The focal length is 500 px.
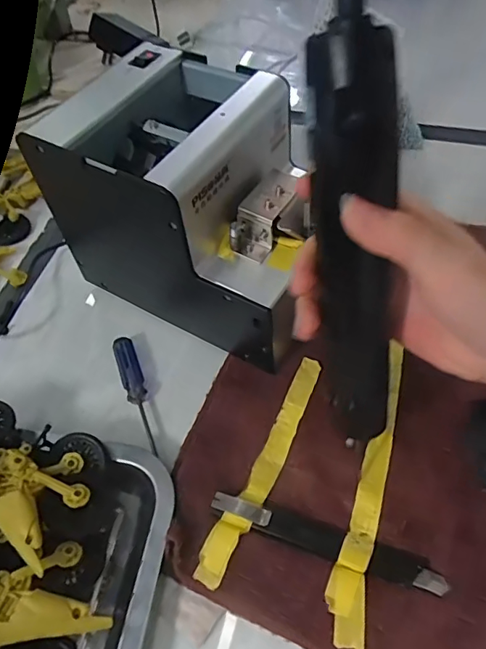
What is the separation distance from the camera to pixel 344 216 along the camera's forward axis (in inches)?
8.13

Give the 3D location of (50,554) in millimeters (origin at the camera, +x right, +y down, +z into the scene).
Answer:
(-105, 125, 274)

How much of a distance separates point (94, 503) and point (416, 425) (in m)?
0.208

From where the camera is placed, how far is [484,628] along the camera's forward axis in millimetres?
258

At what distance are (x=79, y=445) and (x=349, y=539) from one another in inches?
6.84

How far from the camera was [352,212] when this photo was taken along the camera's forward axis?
205 millimetres

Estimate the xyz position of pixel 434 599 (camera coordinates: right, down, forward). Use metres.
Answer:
(0.103, 0.148, 0.270)

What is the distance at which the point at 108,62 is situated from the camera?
0.624 meters

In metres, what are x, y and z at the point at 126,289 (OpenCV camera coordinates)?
(-0.092, -0.028, 0.395)

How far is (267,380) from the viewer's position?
0.356m

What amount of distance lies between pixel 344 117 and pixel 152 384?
238 millimetres

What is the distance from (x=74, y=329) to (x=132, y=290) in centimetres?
5.8

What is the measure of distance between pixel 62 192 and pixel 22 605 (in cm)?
24.0

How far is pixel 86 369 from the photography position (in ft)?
1.244

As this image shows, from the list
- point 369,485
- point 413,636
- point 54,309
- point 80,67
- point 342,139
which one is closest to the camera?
point 342,139

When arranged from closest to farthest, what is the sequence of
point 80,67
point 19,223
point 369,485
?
point 369,485
point 19,223
point 80,67

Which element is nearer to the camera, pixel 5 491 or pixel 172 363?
pixel 5 491

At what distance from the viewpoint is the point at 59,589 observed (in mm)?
263

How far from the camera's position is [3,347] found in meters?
0.394

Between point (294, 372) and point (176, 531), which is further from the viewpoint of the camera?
point (294, 372)

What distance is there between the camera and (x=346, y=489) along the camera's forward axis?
1.010 ft

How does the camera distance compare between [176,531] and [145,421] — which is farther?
[145,421]

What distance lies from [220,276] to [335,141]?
5.00 inches
